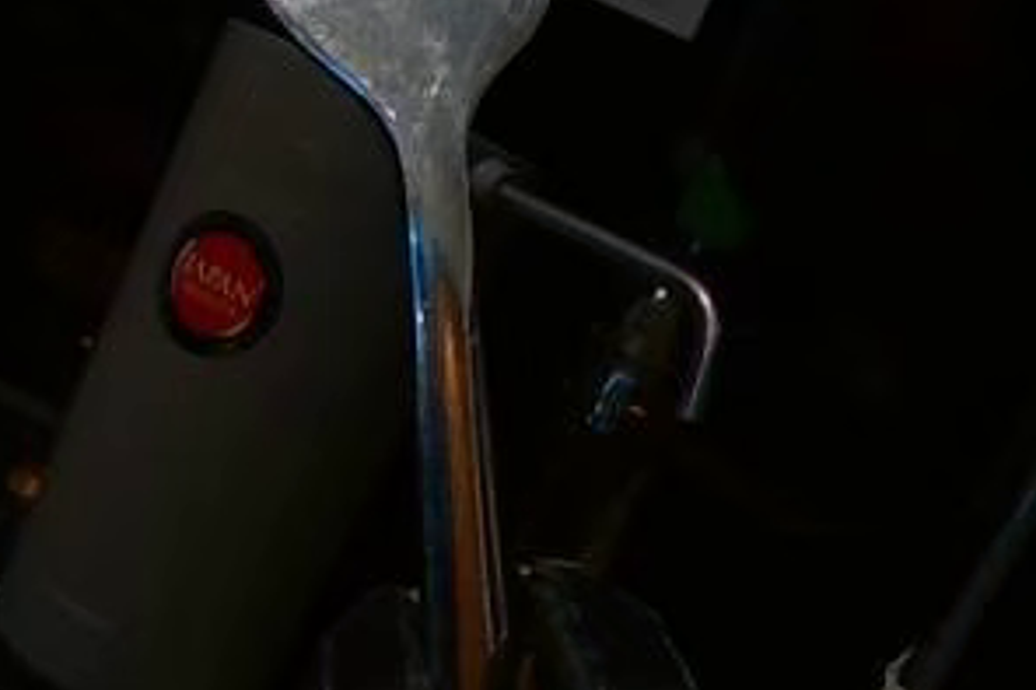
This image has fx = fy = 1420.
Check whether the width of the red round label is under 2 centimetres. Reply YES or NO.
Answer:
NO.
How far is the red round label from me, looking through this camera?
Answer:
It's roughly 47.9 centimetres from the lens.
